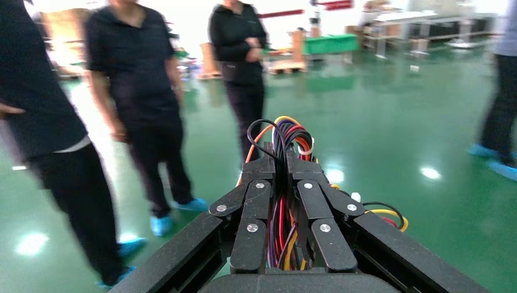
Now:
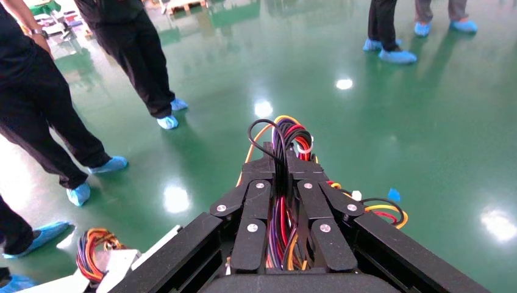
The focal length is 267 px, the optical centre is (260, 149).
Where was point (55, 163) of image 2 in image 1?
[155, 193]
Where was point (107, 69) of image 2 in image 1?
[207, 109]
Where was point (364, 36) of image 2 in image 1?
[469, 131]
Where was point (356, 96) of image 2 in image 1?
[453, 198]
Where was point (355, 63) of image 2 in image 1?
[455, 160]
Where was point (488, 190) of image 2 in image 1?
out of view
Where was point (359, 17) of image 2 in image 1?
[464, 108]
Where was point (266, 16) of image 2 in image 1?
[360, 90]
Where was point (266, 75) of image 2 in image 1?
[353, 151]
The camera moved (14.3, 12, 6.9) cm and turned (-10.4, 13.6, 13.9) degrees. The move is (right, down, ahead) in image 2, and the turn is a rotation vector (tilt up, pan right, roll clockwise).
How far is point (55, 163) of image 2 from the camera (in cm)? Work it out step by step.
Same point in image 1: (155, 193)
Lens distortion: small
With the camera's turn undone = (155, 193) rotated by (10.4, -13.6, -13.9) degrees = (87, 181)
Disparity in x = 87 − 55 = 32 px
Pixels from centre = 87 − 260 = -173 px
Depth = (focal length × move right − pixels from centre × move ahead) / disparity = (267 × 14.3 − (-173) × 6.9) / 32 = (3818.1 − (-1193.7)) / 32 = 5011.8 / 32 = 156.6 cm
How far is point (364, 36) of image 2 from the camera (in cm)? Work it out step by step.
Same point in image 1: (469, 131)
Lens distortion: small
With the camera's turn undone = (469, 131) rotated by (10.4, -13.6, -13.9) degrees = (374, 49)
Disparity in y = 49 − 36 = 13 px
Pixels from centre = 49 − 149 = -100 px
Depth = (focal length × move down − pixels from centre × move ahead) / disparity = (267 × 12 − (-100) × 6.9) / 13 = (3204 − (-690)) / 13 = 3894 / 13 = 299.5 cm
